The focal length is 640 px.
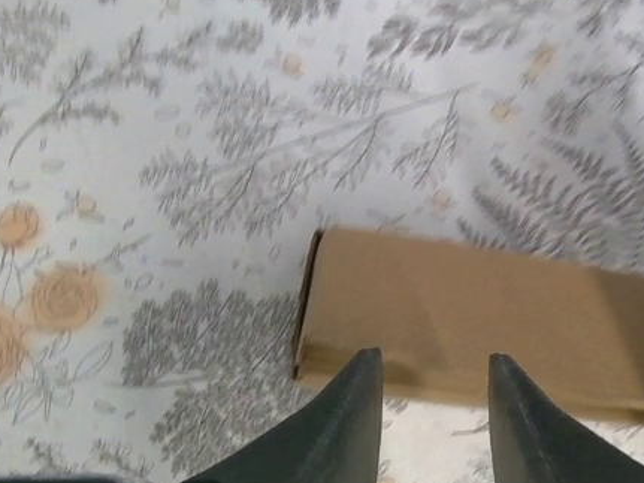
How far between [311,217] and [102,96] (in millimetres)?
112

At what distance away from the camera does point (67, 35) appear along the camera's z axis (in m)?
0.337

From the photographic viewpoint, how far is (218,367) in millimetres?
301

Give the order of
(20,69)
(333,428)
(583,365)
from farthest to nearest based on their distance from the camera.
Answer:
(20,69), (583,365), (333,428)

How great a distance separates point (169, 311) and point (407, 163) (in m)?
0.132

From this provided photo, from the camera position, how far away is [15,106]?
32.9cm

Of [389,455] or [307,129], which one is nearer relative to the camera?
[389,455]

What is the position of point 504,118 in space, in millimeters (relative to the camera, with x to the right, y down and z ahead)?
(95, -64, 327)

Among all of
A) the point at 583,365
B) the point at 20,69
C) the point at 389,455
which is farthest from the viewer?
the point at 20,69

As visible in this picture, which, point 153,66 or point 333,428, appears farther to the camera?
point 153,66

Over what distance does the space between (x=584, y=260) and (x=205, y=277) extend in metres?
0.185

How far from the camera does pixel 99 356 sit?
303mm

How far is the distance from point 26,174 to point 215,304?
0.103m

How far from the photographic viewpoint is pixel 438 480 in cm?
28.8

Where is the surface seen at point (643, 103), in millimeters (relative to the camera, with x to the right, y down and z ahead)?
(175, -76, 329)

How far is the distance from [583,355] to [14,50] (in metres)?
0.291

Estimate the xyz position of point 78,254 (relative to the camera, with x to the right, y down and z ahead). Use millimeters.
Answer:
(-106, 7, 313)

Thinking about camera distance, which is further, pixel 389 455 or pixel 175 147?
pixel 175 147

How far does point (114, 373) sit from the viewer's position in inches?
11.86

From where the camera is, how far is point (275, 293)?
12.13 inches

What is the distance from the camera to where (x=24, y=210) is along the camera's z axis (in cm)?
31.8

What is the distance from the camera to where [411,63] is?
334 millimetres

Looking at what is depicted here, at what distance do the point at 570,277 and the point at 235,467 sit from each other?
0.535 ft
